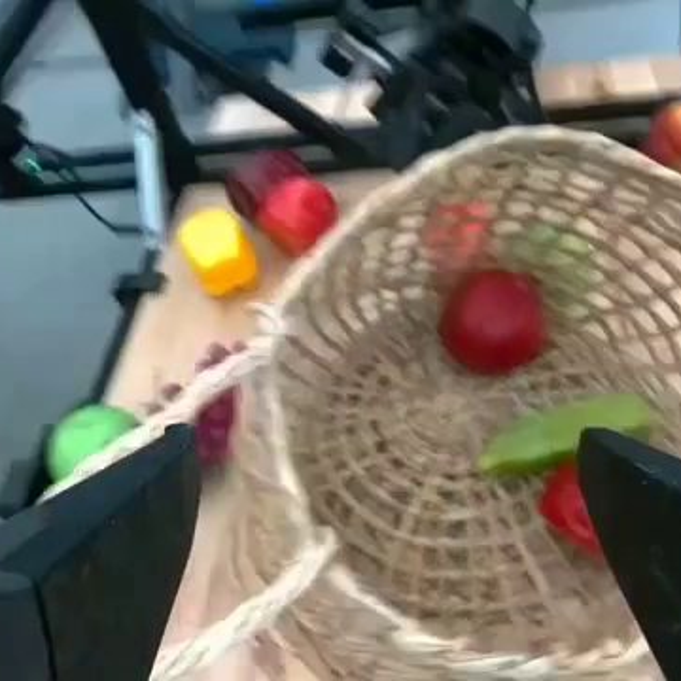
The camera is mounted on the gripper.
Input: Compute the distance along the gripper's forward axis from the finger tips to the basket at (536,379). Measure in mm. Reply in plain English.
Output: Still 368 mm.
Input: What is the lateral distance, with direction, from the gripper tips to the basket at (536,379), in mm? Reply in plain English.
Output: Should be 153 mm to the right.
